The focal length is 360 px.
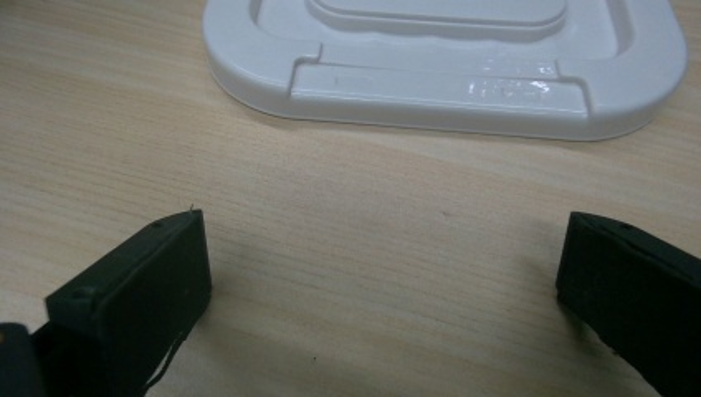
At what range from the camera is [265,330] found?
0.092 meters

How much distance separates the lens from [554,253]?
0.332 ft

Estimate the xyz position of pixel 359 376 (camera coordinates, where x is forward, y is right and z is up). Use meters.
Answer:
(0.087, 0.003, -0.043)

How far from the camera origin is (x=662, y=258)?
63 mm

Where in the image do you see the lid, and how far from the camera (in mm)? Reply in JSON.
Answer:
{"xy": [447, 70], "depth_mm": 122}

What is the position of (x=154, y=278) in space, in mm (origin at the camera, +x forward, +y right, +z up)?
(62, -34, -14)

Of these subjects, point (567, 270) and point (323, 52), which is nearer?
point (567, 270)

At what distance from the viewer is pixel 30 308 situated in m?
0.095

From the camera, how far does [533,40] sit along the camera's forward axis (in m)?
0.129

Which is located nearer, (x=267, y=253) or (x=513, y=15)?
(x=267, y=253)

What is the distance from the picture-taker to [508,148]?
0.385 feet

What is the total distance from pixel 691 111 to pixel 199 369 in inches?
6.94

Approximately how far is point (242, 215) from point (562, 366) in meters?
0.094

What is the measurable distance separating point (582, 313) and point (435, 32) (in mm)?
101

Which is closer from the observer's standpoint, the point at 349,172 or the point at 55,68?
the point at 349,172

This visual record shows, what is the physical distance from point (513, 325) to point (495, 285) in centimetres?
1.1

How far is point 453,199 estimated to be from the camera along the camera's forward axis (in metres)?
0.109

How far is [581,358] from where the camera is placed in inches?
3.51
